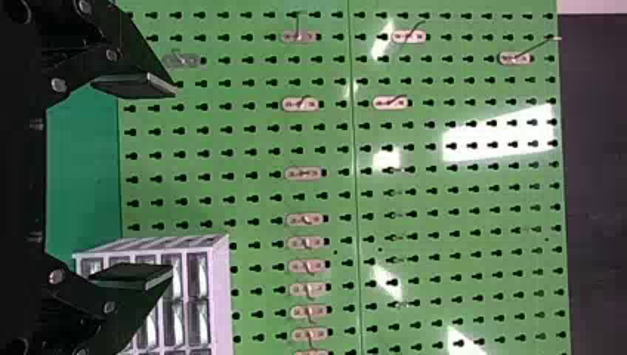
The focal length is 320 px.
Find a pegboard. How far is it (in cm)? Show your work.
Location: (434, 188)
Edges: (121, 177), (562, 177)
Size in the image = 562 - 121 = 441 px
Physical size ≈ 85.7 cm
Distance from the camera = focal length × physical size / size in the image = 320 × 85.7 / 441 = 62.2 cm
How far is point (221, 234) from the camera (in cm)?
58.3
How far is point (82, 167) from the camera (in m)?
0.50
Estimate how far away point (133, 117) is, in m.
0.58
